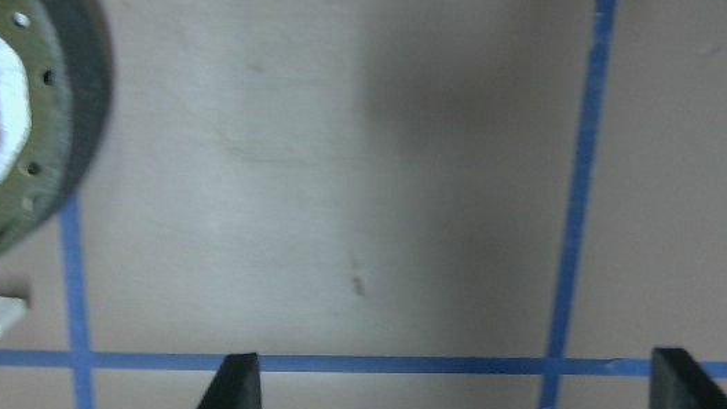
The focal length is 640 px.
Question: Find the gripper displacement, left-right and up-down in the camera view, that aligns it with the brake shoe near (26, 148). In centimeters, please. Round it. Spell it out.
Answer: eighteen centimetres left, four centimetres up

